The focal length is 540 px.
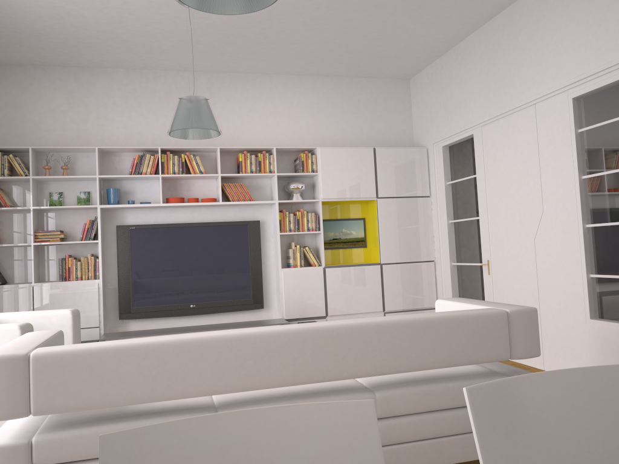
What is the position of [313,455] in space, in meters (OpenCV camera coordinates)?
(0.01, 0.41, 0.94)

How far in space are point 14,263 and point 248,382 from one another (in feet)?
15.1

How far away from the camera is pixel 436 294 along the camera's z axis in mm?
6843

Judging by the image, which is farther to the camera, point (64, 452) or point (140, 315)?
point (140, 315)

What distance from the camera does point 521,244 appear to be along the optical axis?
5.20 metres

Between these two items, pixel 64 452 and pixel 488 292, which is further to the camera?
pixel 488 292

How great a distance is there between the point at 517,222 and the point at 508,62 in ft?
5.17

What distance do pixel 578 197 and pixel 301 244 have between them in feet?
10.8

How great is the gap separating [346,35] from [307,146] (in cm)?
163

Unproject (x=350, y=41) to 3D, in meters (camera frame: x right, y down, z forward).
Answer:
(0.45, -1.98, 5.93)

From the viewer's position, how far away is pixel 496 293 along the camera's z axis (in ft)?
18.4

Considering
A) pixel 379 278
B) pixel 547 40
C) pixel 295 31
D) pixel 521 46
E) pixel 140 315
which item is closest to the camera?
pixel 547 40

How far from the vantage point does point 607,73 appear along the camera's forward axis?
412 centimetres

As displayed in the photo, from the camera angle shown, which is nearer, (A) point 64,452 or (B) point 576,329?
(A) point 64,452

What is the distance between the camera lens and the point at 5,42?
5.49 m

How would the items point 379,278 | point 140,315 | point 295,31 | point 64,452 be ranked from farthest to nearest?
point 379,278 → point 140,315 → point 295,31 → point 64,452

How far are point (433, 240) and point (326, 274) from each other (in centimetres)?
149

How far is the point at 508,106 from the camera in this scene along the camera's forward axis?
5322mm

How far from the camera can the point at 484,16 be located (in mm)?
5460

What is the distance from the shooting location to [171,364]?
91.3 inches

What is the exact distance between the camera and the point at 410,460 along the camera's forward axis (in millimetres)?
2578

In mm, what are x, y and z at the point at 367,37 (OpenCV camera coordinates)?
(635, -2000, 5833)

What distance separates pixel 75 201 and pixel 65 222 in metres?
0.25
